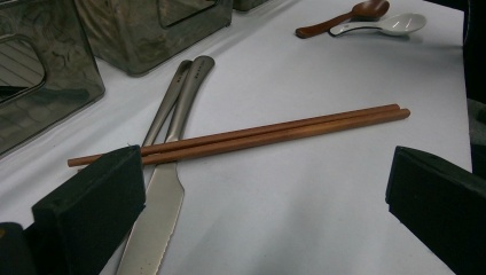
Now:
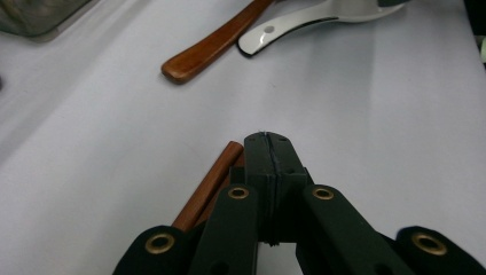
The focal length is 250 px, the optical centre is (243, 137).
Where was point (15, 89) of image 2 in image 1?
[235, 26]
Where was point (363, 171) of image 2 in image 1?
[383, 79]
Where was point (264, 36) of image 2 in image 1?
[343, 28]
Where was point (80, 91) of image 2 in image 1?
[260, 31]
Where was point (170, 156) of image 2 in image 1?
[299, 56]
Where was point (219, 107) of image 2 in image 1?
[319, 48]
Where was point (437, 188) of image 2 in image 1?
[417, 91]
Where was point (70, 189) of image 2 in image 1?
[261, 55]
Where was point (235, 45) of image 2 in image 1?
[328, 31]
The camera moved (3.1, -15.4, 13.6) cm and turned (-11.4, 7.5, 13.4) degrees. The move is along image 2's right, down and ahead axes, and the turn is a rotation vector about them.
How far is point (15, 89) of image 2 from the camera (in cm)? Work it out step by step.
Match in image 1: (235, 26)
Lens distortion: small
Corrected for the turn = (235, 26) rotated by (11.4, -7.5, -13.4) degrees = (163, -33)
Shift in x = 163 - 15 = 148 px
Pixels from centre = 163 - 243 = -80 px
Depth = (focal length * move right - pixels from centre * move ahead) / shift = (250 * 3.1 - (-80) * 13.6) / 148 = (775 - (-1088)) / 148 = 1863 / 148 = 12.6 cm
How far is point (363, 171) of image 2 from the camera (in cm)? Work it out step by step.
Match in image 1: (383, 79)
Lens distortion: small
Corrected for the turn = (383, 79) rotated by (11.4, -7.5, -13.4) degrees = (329, 0)
Shift in y = 0 - 171 = -171 px
Pixels from centre = 0 - 137 = -137 px
Depth = (focal length * move down - pixels from centre * move ahead) / shift = (250 * (-15.4) - (-137) * 13.6) / (-171) = (-3850 - (-1863.2)) / (-171) = -1986.8 / (-171) = 11.6 cm
